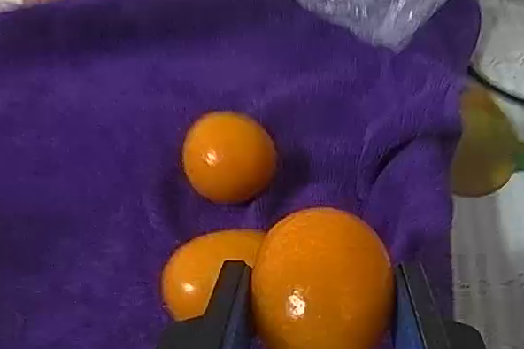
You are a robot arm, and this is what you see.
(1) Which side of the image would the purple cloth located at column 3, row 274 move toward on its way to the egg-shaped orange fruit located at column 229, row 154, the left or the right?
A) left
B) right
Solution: B
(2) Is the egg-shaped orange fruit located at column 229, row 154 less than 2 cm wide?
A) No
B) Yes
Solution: A
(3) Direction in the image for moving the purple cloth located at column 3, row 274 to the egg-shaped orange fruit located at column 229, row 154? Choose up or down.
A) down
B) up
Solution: B
